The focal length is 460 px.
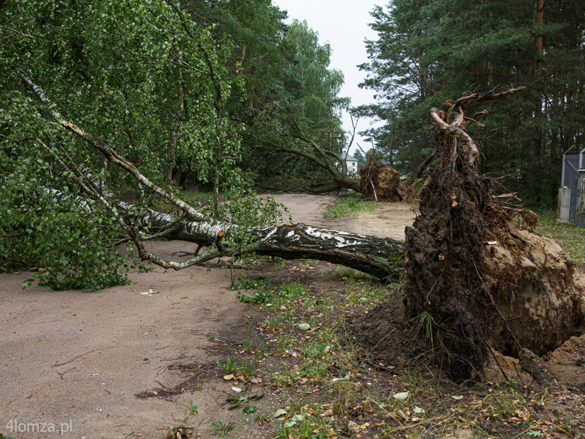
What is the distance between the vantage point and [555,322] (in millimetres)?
3762

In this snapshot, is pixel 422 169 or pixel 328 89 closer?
pixel 422 169

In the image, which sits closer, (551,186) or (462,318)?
(462,318)

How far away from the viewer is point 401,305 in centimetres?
378

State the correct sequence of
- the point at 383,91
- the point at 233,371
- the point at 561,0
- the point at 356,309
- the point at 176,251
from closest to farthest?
the point at 233,371 → the point at 356,309 → the point at 176,251 → the point at 561,0 → the point at 383,91

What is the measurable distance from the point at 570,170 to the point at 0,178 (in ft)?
43.7

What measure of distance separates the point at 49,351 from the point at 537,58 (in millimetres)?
15758

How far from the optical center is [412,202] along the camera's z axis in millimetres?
18258

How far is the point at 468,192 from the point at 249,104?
54.9 feet

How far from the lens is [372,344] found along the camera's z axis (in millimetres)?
3703

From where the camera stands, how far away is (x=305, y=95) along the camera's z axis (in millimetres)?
35923

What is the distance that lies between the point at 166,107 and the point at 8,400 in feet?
19.2

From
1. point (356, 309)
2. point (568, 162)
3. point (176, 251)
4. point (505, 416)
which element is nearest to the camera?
point (505, 416)

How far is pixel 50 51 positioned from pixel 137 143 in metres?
1.96

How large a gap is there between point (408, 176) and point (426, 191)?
20.6 metres

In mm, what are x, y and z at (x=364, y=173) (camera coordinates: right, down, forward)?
(2910, -1865, 18495)

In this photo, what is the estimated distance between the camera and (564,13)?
15.1 meters

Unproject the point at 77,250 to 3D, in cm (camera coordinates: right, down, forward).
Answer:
(-231, 33, 499)

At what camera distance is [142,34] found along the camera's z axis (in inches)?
229

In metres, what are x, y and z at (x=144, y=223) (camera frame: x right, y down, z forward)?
(-2.29, 0.06, 7.16)

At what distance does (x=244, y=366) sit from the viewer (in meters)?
3.36

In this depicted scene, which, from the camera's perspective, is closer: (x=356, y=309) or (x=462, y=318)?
(x=462, y=318)

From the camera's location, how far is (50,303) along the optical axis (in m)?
4.84
